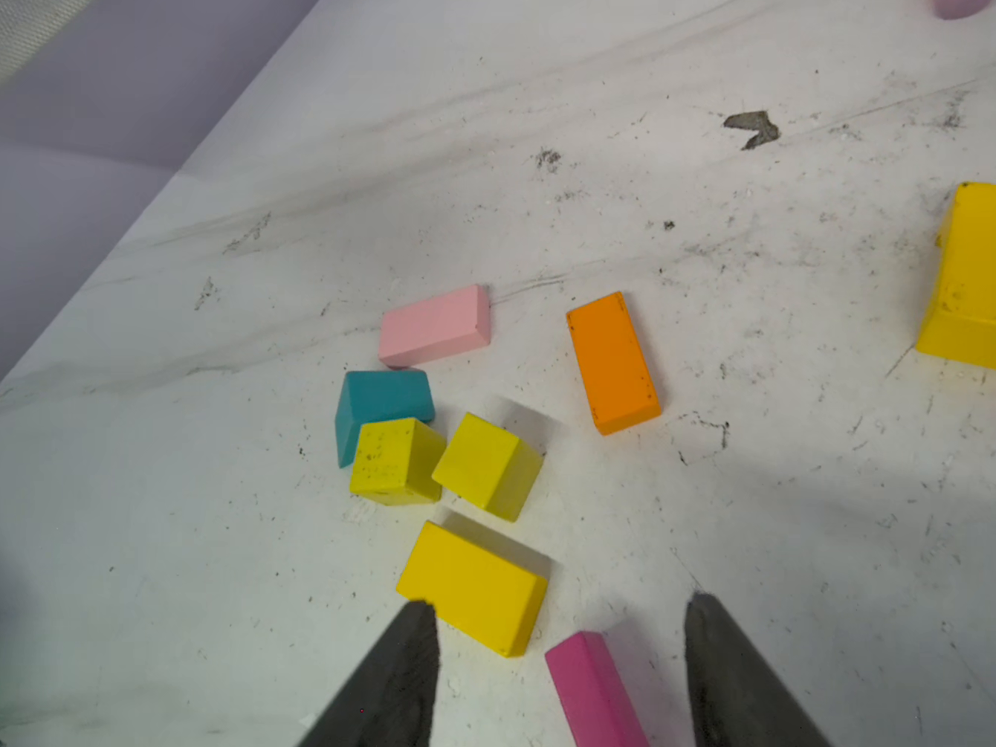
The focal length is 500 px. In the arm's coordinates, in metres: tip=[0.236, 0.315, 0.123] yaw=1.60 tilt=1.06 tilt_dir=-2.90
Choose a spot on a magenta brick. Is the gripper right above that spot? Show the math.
Magenta brick: at (601, 716)
Going straight down, the gripper lands at: (654, 641)
Gap right in the picture ≈ -0.014 m
Gap up in the picture ≈ -0.019 m
Picture right, in the arm's axes = (cos(yaw), sin(yaw)) = (cos(1.60), sin(1.60)) = (-0.029, 1.000)
Picture up, in the arm's axes = (-sin(yaw), cos(yaw)) = (-1.000, -0.029)
Move = gap right × picture right + gap up × picture up = -0.014 × (-0.029, 1.000) + (-0.019) × (-1.000, -0.029) = (0.019, -0.013) m
Target = tip + move = (0.236, 0.315) + (0.019, -0.013) = (0.255, 0.302) m
Distance to move = √(0.019² + (-0.013)²) = 0.023 m
Lined up (within 0.02 m)? 0.023 ≥ 0.02, so no
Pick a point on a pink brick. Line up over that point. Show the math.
Pink brick: at (434, 325)
Going straight down, the gripper lands at: (654, 641)
Gap right in the picture ≈ -0.098 m
Gap up in the picture ≈ 0.139 m
Picture right, in the arm's axes = (cos(yaw), sin(yaw)) = (cos(1.60), sin(1.60)) = (-0.029, 1.000)
Picture up, in the arm's axes = (-sin(yaw), cos(yaw)) = (-1.000, -0.029)
Move = gap right × picture right + gap up × picture up = -0.098 × (-0.029, 1.000) + 0.139 × (-1.000, -0.029) = (-0.136, -0.102) m
Target = tip + move = (0.236, 0.315) + (-0.136, -0.102) = (0.100, 0.213) m
Distance to move = √((-0.136)² + (-0.102)²) = 0.170 m
Lined up already (within 0.02 m)? 0.170 ≥ 0.02, so no
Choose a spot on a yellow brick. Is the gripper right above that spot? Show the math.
Yellow brick: at (475, 589)
Going straight down, the gripper lands at: (654, 641)
Gap right in the picture ≈ -0.066 m
Gap up in the picture ≈ 0.018 m
Picture right, in the arm's axes = (cos(yaw), sin(yaw)) = (cos(1.60), sin(1.60)) = (-0.029, 1.000)
Picture up, in the arm's axes = (-sin(yaw), cos(yaw)) = (-1.000, -0.029)
Move = gap right × picture right + gap up × picture up = -0.066 × (-0.029, 1.000) + 0.018 × (-1.000, -0.029) = (-0.016, -0.067) m
Target = tip + move = (0.236, 0.315) + (-0.016, -0.067) = (0.220, 0.248) m
Distance to move = √((-0.016)² + (-0.067)²) = 0.069 m
Lined up (within 0.02 m)? 0.069 ≥ 0.02, so no
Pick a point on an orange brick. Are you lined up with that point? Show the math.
Orange brick: at (612, 363)
Going straight down, the gripper lands at: (654, 641)
Gap right in the picture ≈ -0.004 m
Gap up in the picture ≈ 0.101 m
Picture right, in the arm's axes = (cos(yaw), sin(yaw)) = (cos(1.60), sin(1.60)) = (-0.029, 1.000)
Picture up, in the arm's axes = (-sin(yaw), cos(yaw)) = (-1.000, -0.029)
Move = gap right × picture right + gap up × picture up = -0.004 × (-0.029, 1.000) + 0.101 × (-1.000, -0.029) = (-0.101, -0.007) m
Target = tip + move = (0.236, 0.315) + (-0.101, -0.007) = (0.135, 0.308) m
Distance to move = √((-0.101)² + (-0.007)²) = 0.101 m
Lined up (within 0.02 m)? 0.101 ≥ 0.02, so no
